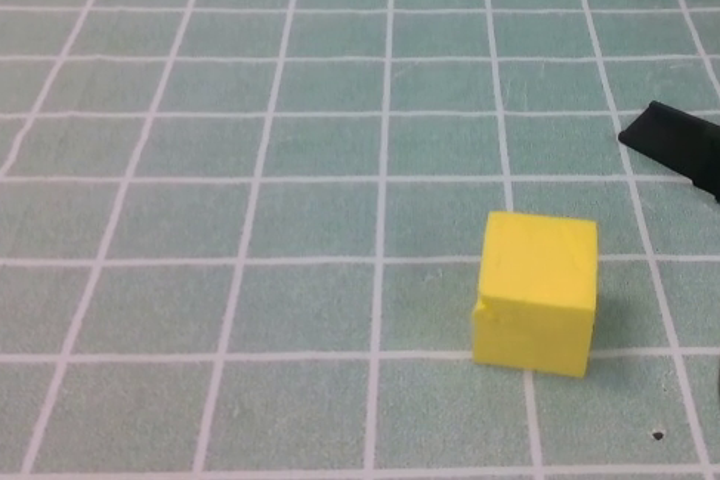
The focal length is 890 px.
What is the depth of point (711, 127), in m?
0.338
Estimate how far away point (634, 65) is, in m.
0.403
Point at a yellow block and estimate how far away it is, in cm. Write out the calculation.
Position in the image: (535, 291)
Edge pixels: (526, 370), (548, 216)
Size in the image = sqrt((548 - 526)^2 + (370 - 216)^2) = 156 px
Physical size ≈ 4.8 cm
Distance from the camera = focal length * physical size / size in the image = 890 * 4.8 / 156 = 27.4 cm
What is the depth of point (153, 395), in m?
0.274
